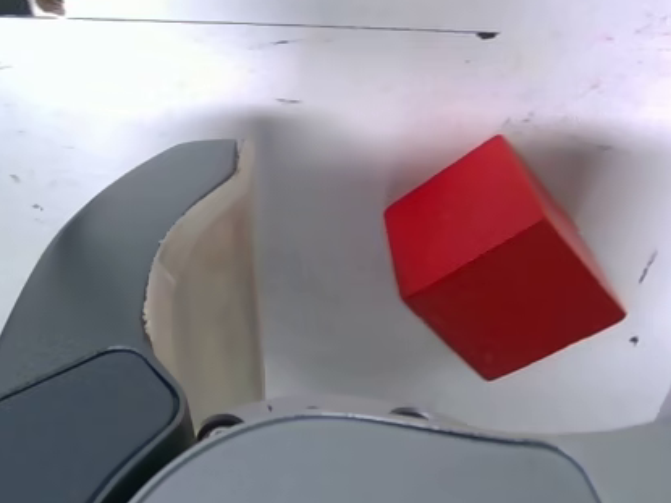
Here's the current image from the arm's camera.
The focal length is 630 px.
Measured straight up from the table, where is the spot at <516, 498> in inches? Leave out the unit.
5.0
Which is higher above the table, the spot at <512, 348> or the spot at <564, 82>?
spot at <512, 348>
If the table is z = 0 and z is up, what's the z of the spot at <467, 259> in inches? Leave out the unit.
1.6
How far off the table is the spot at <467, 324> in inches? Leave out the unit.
1.7
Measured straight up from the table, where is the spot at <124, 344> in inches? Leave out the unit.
4.3
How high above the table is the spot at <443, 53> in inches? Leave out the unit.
0.0
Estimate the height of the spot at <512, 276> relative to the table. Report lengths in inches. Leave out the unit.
1.7
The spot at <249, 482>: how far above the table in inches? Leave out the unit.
5.0
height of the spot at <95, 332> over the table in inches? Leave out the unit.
4.2
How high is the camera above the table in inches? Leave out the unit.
6.3
